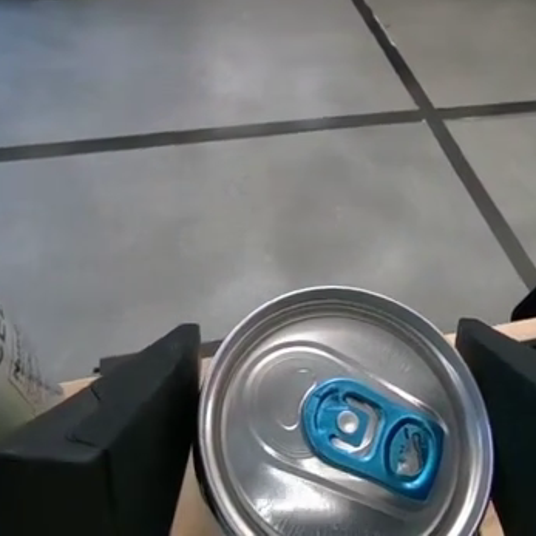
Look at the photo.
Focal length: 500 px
At what distance from the camera does the can at 343,420 appear? Use meters. A rough figure will do. Digits only. -> 0.09
